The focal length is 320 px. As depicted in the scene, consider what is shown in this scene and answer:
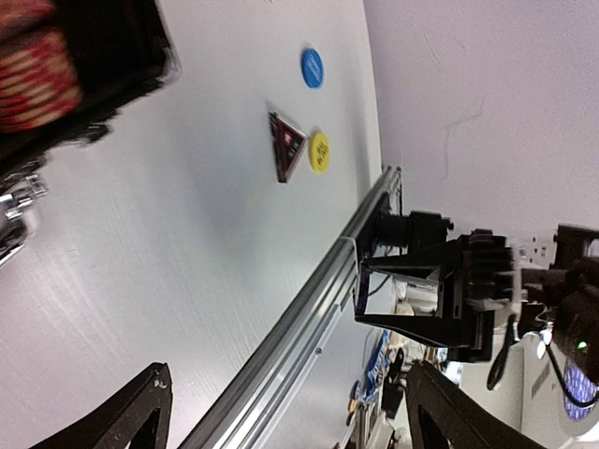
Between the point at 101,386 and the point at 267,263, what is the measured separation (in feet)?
0.633

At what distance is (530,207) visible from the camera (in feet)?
1.908

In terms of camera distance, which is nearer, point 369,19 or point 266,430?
point 266,430

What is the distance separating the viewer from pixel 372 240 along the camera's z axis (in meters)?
0.580

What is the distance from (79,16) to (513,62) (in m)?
0.675

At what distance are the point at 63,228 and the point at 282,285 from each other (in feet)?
0.794

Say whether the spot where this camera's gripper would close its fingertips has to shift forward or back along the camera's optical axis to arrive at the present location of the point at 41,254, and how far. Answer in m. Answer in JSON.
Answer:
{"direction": "forward", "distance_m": 0.035}

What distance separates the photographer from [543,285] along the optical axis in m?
0.193

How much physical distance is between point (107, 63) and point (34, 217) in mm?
84

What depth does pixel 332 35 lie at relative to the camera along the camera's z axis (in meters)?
0.401

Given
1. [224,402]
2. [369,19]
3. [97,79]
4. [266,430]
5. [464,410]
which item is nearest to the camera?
[464,410]

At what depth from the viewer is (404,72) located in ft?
1.912

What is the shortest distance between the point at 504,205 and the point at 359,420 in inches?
25.99

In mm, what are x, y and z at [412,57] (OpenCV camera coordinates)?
(248, -328, 559)

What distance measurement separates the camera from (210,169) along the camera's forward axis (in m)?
0.233

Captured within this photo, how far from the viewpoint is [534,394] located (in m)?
3.014

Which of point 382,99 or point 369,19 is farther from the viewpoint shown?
point 382,99

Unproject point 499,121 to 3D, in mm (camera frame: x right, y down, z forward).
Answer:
(429, -201, 537)

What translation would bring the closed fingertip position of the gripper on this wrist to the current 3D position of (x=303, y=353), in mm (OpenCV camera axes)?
(17, 116, 284)

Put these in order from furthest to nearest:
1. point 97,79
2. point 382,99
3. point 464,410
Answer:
point 382,99 → point 97,79 → point 464,410

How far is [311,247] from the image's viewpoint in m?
0.398

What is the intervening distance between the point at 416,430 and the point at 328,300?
0.358m

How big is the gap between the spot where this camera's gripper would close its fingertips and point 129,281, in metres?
0.132

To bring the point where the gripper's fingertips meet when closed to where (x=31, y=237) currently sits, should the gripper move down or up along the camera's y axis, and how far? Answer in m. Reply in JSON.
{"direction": "up", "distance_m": 0.044}

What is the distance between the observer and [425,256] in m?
0.222

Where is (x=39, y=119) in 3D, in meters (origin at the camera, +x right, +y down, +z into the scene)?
(-0.093, -0.037, 0.089)
